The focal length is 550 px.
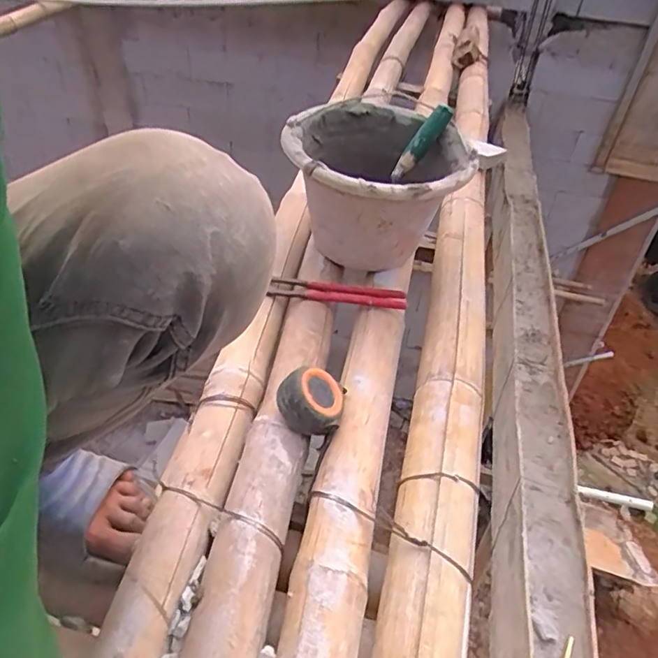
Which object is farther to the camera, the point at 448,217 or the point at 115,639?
the point at 448,217

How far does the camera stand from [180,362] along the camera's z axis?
0.32 metres

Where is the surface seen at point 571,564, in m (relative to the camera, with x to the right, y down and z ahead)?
(0.495, 0.482, 1.133)

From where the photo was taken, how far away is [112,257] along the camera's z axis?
26.0cm

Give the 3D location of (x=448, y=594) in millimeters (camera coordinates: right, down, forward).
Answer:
(100, 223, 467)

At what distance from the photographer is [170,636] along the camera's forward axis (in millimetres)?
441

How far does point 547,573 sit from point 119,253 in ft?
3.74

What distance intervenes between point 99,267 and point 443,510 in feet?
1.25

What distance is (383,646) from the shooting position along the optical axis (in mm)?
447

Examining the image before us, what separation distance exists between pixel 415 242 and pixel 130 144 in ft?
1.69

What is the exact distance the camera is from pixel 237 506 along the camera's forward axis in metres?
0.51

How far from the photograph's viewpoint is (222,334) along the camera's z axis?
1.026 feet

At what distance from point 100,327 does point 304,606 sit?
0.981 feet

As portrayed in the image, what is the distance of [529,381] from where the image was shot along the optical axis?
1525 millimetres

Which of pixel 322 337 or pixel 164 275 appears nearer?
pixel 164 275

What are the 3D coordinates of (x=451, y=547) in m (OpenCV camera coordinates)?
(0.109, 0.194, 0.491)

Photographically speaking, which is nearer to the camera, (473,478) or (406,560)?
(406,560)

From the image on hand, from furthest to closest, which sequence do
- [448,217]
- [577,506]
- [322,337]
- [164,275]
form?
[577,506], [448,217], [322,337], [164,275]

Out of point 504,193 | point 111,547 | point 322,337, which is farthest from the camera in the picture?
point 504,193

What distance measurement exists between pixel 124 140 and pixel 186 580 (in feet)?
1.19

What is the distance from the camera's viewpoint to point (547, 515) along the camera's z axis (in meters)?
1.23

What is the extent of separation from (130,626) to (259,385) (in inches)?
10.96

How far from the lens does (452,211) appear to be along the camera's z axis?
3.167 ft
